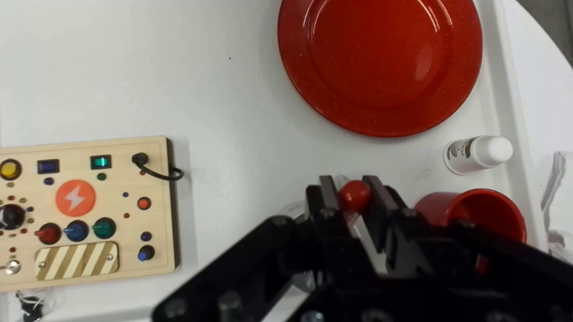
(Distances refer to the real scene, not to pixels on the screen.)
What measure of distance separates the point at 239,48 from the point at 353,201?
0.313 m

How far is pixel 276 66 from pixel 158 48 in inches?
5.63

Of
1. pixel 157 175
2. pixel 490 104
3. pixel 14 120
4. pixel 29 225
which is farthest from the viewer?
pixel 490 104

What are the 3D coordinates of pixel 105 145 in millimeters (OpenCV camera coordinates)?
(-194, -18, 353)

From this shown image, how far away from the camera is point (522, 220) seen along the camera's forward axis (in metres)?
0.340

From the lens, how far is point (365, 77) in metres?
0.414

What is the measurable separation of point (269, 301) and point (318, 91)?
31.1 centimetres

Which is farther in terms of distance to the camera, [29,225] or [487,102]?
[487,102]

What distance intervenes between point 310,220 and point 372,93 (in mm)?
319

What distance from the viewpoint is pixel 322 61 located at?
0.410 metres

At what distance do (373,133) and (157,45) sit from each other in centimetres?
27.8

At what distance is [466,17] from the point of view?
16.59 inches

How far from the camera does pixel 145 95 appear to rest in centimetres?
38.9

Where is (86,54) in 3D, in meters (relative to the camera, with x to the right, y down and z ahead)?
(-0.236, -0.127, 0.386)

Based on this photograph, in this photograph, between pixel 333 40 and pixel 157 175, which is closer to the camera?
pixel 157 175

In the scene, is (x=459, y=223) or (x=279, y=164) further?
(x=279, y=164)

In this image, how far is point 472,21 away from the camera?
1.379 feet

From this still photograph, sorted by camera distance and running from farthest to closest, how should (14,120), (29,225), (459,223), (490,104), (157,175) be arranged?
(490,104)
(14,120)
(29,225)
(157,175)
(459,223)

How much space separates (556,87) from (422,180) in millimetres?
235

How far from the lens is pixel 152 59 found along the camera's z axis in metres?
0.393

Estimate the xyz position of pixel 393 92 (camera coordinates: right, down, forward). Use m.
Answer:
(0.135, -0.088, 0.415)

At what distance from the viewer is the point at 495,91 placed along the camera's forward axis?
431 mm

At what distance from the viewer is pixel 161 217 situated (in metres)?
0.354
